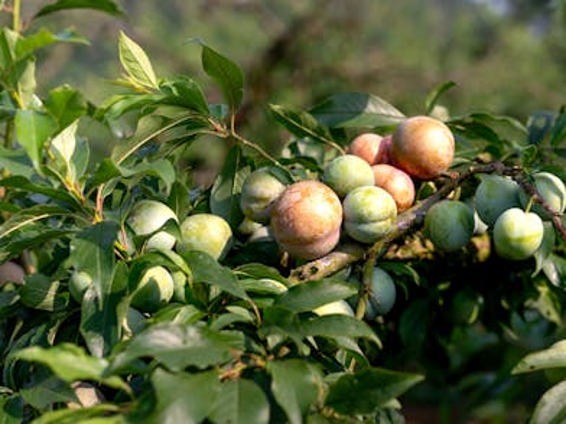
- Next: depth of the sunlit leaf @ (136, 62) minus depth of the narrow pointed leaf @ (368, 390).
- approx. 13.9 centimeters
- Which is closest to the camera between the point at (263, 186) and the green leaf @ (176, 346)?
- the green leaf @ (176, 346)
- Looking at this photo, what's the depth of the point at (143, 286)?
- approx. 69.0 centimeters
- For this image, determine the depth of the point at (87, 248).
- approx. 65.1 centimeters
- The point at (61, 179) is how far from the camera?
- approx. 68.7 centimeters
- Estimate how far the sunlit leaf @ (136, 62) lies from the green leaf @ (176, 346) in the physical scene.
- approx. 24.6 centimeters
